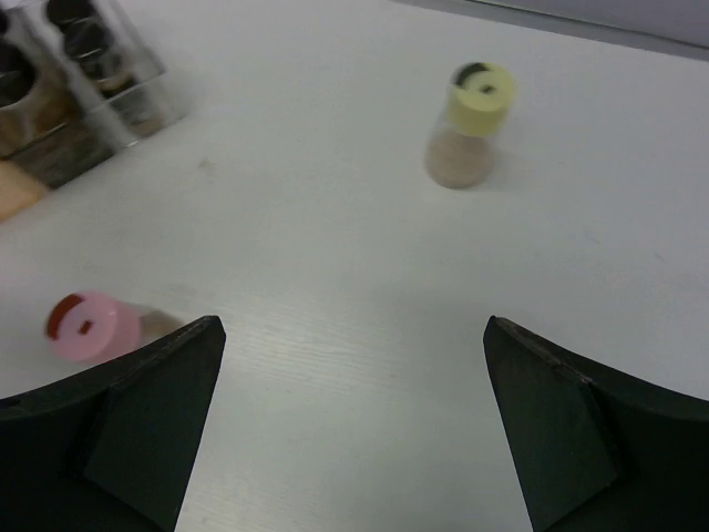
length (the yellow-capped bottle) = 114 millimeters
the yellow-capped bottle_width = 45 millimeters
